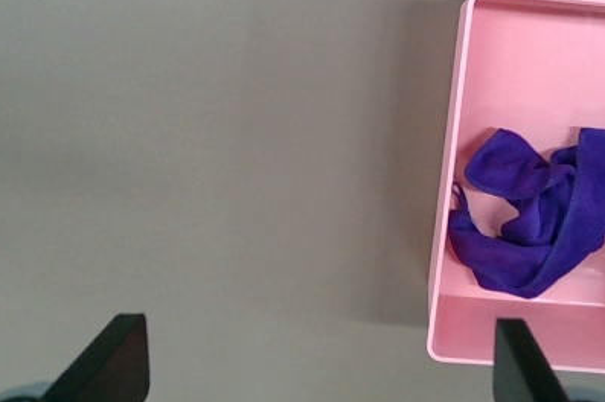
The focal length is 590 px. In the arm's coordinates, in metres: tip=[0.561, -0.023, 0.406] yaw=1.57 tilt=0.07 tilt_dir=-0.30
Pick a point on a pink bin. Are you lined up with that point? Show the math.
Pink bin: at (550, 64)
Where the gripper would land: (359, 100)
Gap right in the picture: about 0.181 m
Gap up in the picture: about 0.033 m
Picture right, in the arm's axes = (cos(yaw), sin(yaw)) = (cos(1.57), sin(1.57)) = (0.001, 1.000)
Picture up, in the arm's axes = (-sin(yaw), cos(yaw)) = (-1.000, 0.001)
Move = gap right * picture right + gap up * picture up = 0.181 * (0.001, 1.000) + 0.033 * (-1.000, 0.001) = (-0.033, 0.181) m
New position = tip + move = (0.561, -0.023) + (-0.033, 0.181) = (0.528, 0.158) m
Distance to move = sqrt((-0.033)^2 + 0.181^2) = 0.184 m
Lined up (within 0.02 m)? 0.184 >= 0.02, so no
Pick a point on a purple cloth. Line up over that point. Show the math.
Purple cloth: at (567, 198)
Where the gripper would land: (359, 100)
Gap right in the picture: about 0.190 m
Gap up in the picture: about -0.087 m
Picture right, in the arm's axes = (cos(yaw), sin(yaw)) = (cos(1.57), sin(1.57)) = (0.001, 1.000)
Picture up, in the arm's axes = (-sin(yaw), cos(yaw)) = (-1.000, 0.001)
Move = gap right * picture right + gap up * picture up = 0.190 * (0.001, 1.000) + (-0.087) * (-1.000, 0.001) = (0.087, 0.190) m
New position = tip + move = (0.561, -0.023) + (0.087, 0.190) = (0.648, 0.167) m
Distance to move = sqrt(0.087^2 + 0.190^2) = 0.209 m
Lined up before moving (within 0.02 m)? 0.209 >= 0.02, so no
